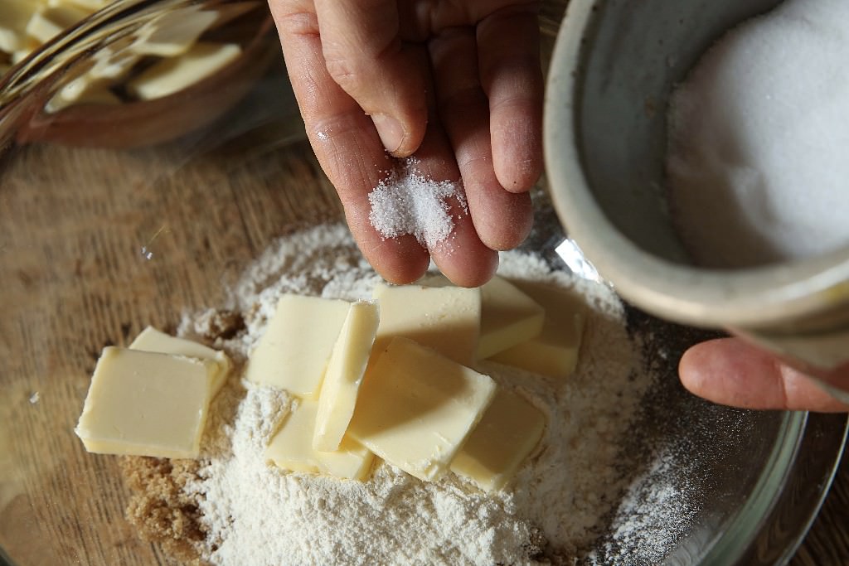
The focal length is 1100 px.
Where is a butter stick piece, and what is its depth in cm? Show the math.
Location: (345, 376)
Opposite edges: (322, 451), (366, 303)
Size in pixels = sqrt((366 - 322)^2 + (451 - 303)^2) = 154 px
Actual size ≈ 4.2 cm
Depth = focal length * actual size / size in pixels = 1100 * 4.2 / 154 = 30.0 cm
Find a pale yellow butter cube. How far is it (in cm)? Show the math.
Location: (418, 408)
Opposite edges: (363, 444), (473, 370)
Size in pixels = sqrt((473 - 363)^2 + (444 - 370)^2) = 133 px
Actual size ≈ 3.6 cm
Depth = focal length * actual size / size in pixels = 1100 * 3.6 / 133 = 29.8 cm
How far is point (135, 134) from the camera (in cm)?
38.2
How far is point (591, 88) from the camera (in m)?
0.233
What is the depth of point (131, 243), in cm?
37.7
